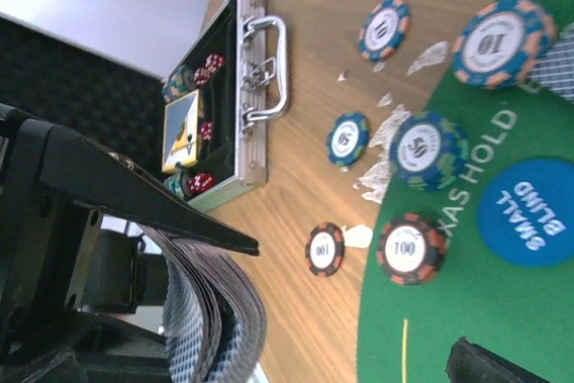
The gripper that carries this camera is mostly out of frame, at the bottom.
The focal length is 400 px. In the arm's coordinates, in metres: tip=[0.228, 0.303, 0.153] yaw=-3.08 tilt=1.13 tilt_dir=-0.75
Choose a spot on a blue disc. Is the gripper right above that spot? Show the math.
Blue disc: pixel (533, 207)
Going straight down, the gripper lands at: (533, 349)
Gap right in the image ≈ 0.013 m
Gap up in the image ≈ 0.060 m
Image right, in the arm's axes = (cos(yaw), sin(yaw)) = (cos(-3.08), sin(-3.08)) = (-0.998, -0.062)
Image up, in the arm's axes = (-sin(yaw), cos(yaw)) = (0.062, -0.998)
Move = gap right · image right + gap up · image up = 0.013 · (-0.998, -0.062) + 0.060 · (0.062, -0.998) = (-0.009, -0.061) m
Goal = tip + move = (0.228, 0.303) + (-0.009, -0.061) = (0.219, 0.242) m
Distance to move = √((-0.009)² + (-0.061)²) = 0.062 m
Lined up (within 0.02 m)? 0.062 ≥ 0.02, so no
